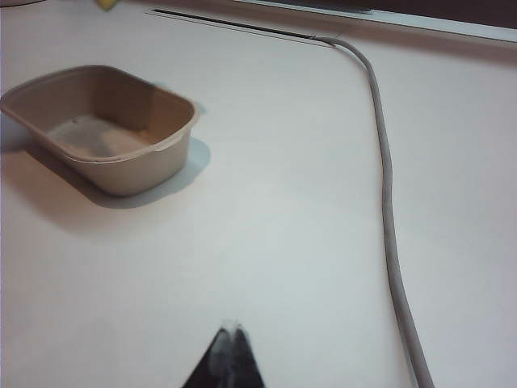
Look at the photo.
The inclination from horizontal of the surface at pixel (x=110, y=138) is 1 degree.
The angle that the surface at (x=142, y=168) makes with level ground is 72 degrees.
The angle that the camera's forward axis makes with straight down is 49 degrees.
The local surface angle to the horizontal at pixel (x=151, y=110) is 69 degrees.
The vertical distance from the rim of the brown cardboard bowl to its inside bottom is 4.6 cm.
